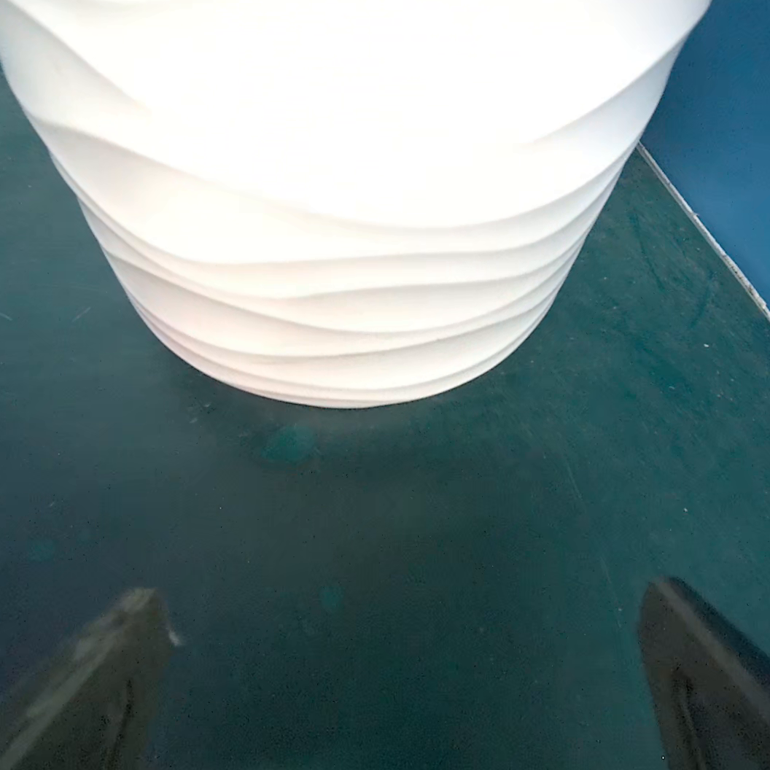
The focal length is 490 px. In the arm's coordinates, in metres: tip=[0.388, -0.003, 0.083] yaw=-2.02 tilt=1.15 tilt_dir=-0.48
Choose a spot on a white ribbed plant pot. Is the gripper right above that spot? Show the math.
White ribbed plant pot: at (337, 122)
Where the gripper would land: (368, 678)
Gap right in the picture ≈ -0.012 m
Gap up in the picture ≈ 0.067 m
Picture right, in the arm's axes = (cos(yaw), sin(yaw)) = (cos(-2.02), sin(-2.02)) = (-0.434, -0.901)
Picture up, in the arm's axes = (-sin(yaw), cos(yaw)) = (0.901, -0.434)
Move = gap right × picture right + gap up × picture up = -0.012 × (-0.434, -0.901) + 0.067 × (0.901, -0.434) = (0.066, -0.018) m
Target = tip + move = (0.388, -0.003) + (0.066, -0.018) = (0.454, -0.021) m
Length of the move = √(0.066² + (-0.018)²) = 0.068 m
Lined up (within 0.02 m)? 0.068 ≥ 0.02, so no
